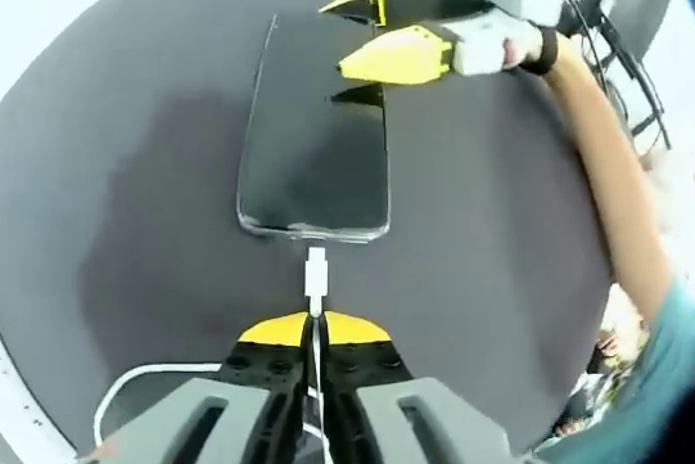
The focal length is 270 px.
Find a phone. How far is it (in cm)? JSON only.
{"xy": [312, 181], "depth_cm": 14.3}
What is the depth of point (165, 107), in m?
0.154
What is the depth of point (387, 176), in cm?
14.9
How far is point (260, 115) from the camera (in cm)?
15.5
